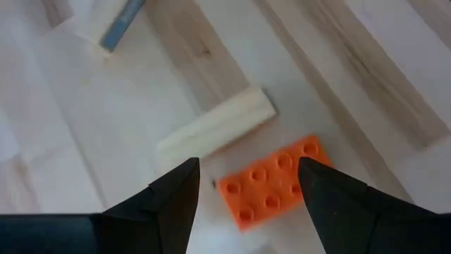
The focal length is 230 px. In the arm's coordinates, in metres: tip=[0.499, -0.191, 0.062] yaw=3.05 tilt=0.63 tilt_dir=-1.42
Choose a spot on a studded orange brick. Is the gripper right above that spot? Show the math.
Studded orange brick: at (261, 190)
Going straight down, the gripper lands at: (252, 172)
Error right in the picture ≈ 0.004 m
Error up in the picture ≈ -0.011 m
Picture right, in the arm's axes = (cos(yaw), sin(yaw)) = (cos(3.05), sin(3.05)) = (-0.996, 0.091)
Picture up, in the arm's axes = (-sin(yaw), cos(yaw)) = (-0.091, -0.996)
Move = error right * picture right + error up * picture up = 0.004 * (-0.996, 0.091) + (-0.011) * (-0.091, -0.996) = (-0.003, 0.011) m
Target = tip + move = (0.499, -0.191) + (-0.003, 0.011) = (0.496, -0.180) m
Length of the move = sqrt((-0.003)^2 + 0.011^2) = 0.011 m
Lined up (within 0.02 m)? 0.011 < 0.02, so yes
